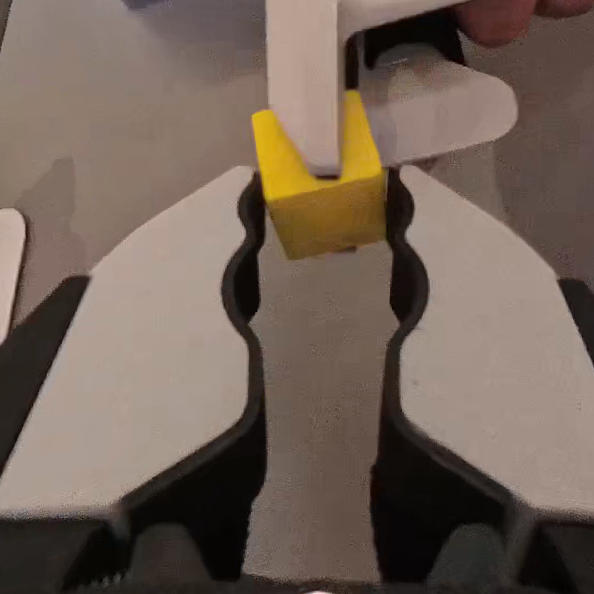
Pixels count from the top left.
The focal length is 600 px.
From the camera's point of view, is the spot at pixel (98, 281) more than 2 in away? yes
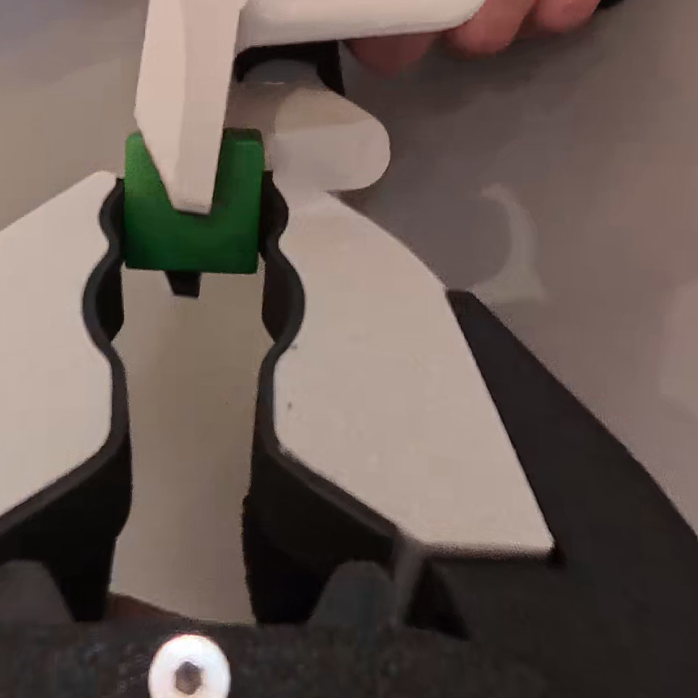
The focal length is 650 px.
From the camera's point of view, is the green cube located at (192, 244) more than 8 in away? no
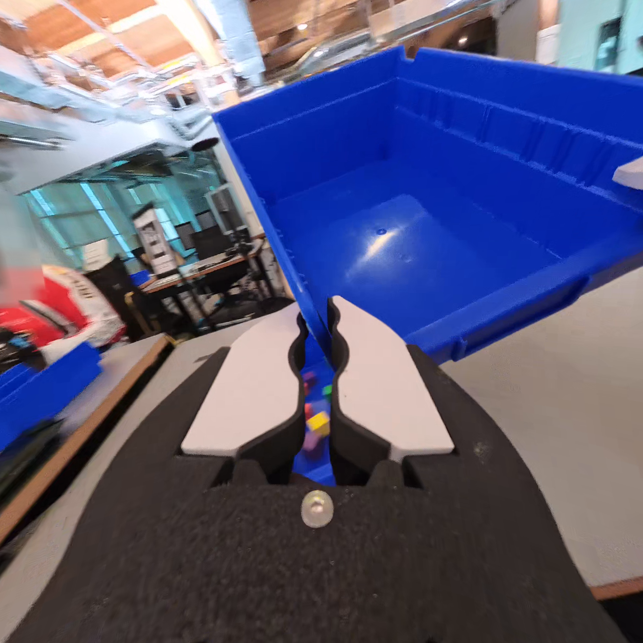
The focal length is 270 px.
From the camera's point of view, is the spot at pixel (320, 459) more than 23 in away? no
